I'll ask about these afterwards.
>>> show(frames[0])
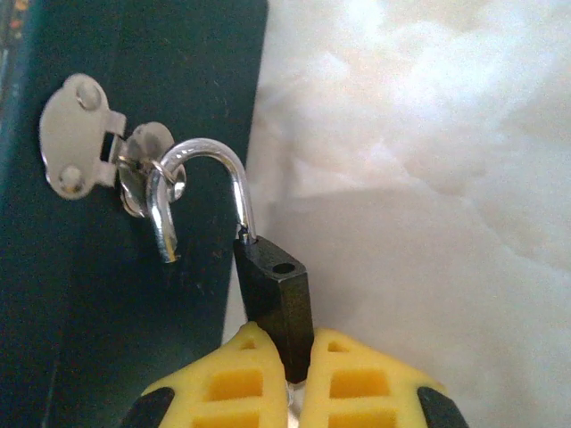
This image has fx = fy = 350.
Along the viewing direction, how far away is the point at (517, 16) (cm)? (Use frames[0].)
9.7
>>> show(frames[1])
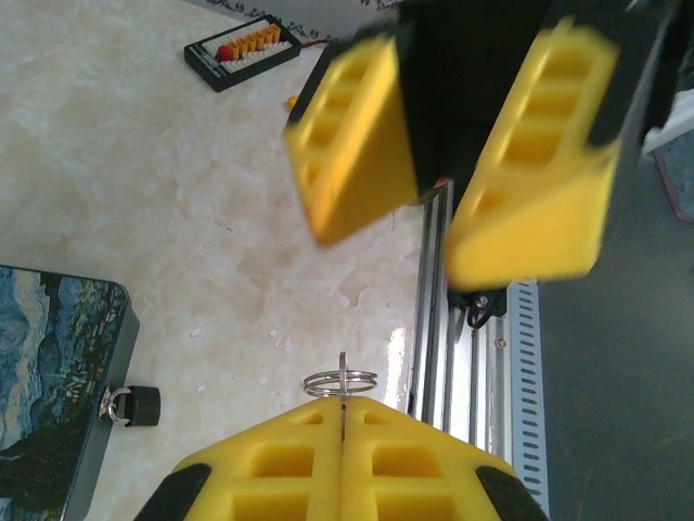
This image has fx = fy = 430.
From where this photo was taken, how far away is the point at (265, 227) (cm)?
46.5
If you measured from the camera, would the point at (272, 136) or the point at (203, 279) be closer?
point at (203, 279)
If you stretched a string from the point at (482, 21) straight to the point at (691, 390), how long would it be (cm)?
59.9
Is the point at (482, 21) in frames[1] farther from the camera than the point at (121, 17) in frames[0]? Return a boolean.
true
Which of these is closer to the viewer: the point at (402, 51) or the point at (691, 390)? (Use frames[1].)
point at (402, 51)
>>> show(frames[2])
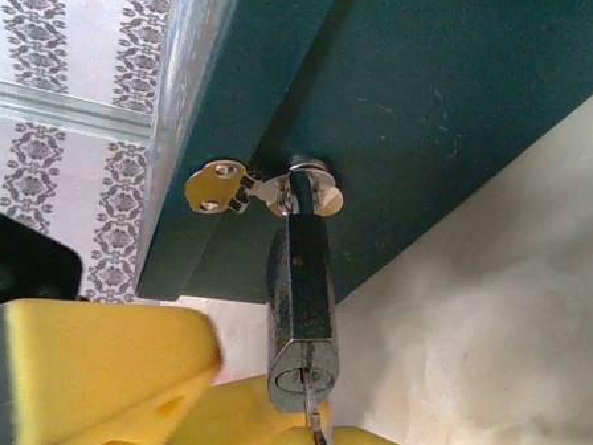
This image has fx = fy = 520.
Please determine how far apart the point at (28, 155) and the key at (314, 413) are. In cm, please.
83.1
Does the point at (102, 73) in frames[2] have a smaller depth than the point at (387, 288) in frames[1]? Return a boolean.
false
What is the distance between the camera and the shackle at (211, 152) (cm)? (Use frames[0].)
9.0
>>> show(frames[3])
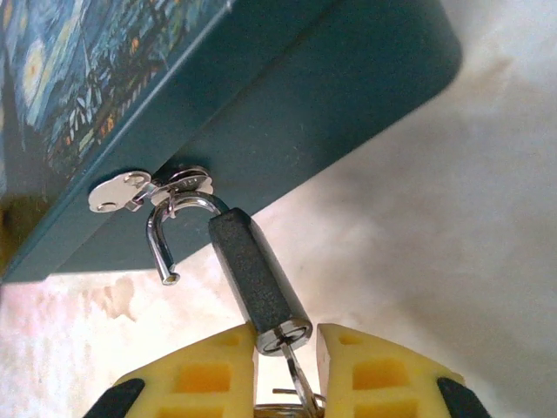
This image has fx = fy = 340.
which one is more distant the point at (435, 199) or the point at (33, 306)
point at (33, 306)
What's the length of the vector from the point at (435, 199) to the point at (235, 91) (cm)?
6.8
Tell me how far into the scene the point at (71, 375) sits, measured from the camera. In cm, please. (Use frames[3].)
25.2
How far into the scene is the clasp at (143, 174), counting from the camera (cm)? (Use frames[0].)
8.0
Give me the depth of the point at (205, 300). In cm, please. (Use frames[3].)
16.3
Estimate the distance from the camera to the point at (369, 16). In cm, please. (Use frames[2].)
8.5
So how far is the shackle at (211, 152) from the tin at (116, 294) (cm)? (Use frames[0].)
4.0
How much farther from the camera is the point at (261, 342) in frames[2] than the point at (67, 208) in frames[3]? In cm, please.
19.3
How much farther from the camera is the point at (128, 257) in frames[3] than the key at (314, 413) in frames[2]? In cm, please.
5.8
